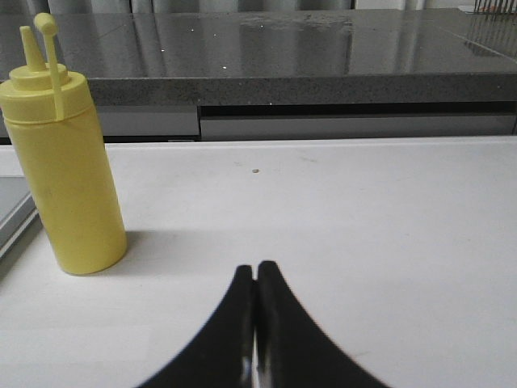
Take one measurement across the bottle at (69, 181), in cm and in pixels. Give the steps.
Actual size ≈ 20.1 cm
Edges: (23, 26), (97, 272)
Size in the image = sqrt((97 - 23)^2 + (272 - 26)^2) = 257 px
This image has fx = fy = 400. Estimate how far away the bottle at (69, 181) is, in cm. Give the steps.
Distance = focal length * actual size / size in the image = 400 * 20.1 / 257 = 31.3 cm
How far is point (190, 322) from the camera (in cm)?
30.7
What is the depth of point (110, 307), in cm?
32.0
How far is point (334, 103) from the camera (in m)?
0.541
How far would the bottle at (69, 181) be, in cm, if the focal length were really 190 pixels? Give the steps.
Distance = focal length * actual size / size in the image = 190 * 20.1 / 257 = 14.9 cm
